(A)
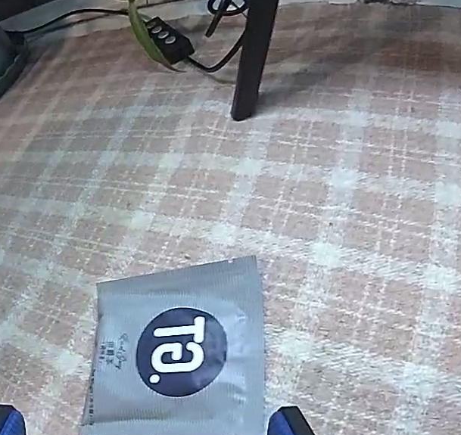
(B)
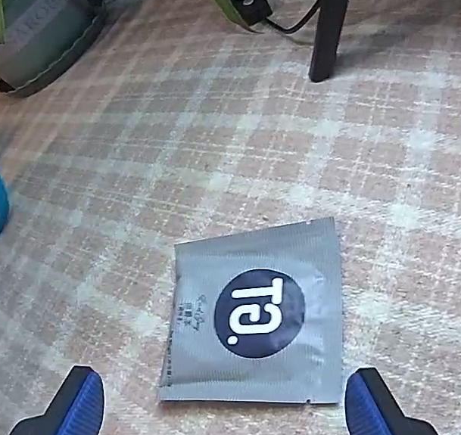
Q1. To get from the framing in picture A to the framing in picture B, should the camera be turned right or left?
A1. left

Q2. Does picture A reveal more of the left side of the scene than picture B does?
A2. no

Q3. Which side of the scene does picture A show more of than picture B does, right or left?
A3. right

